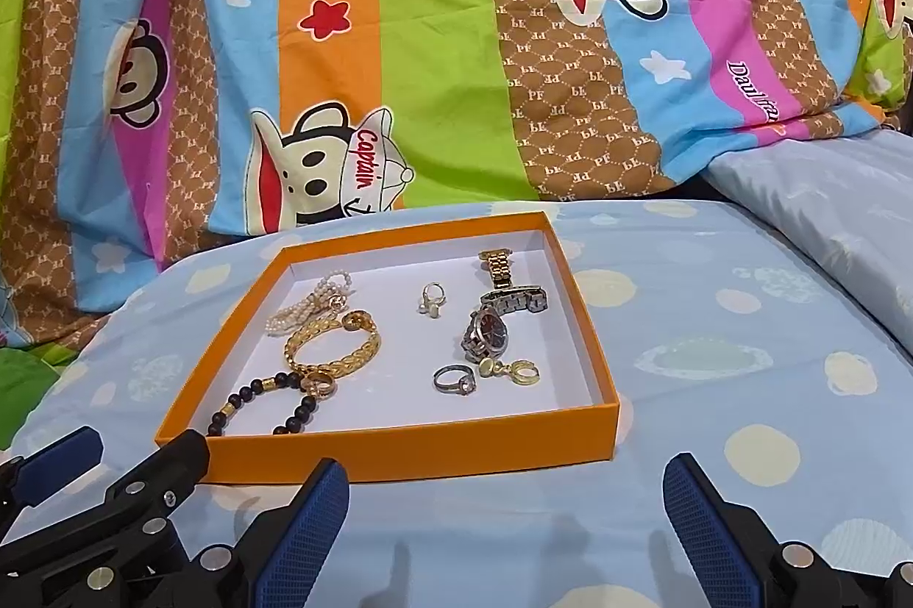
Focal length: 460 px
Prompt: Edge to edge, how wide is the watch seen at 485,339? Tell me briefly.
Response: Measured across, the watch seen at 485,339 comes to 3 centimeters.

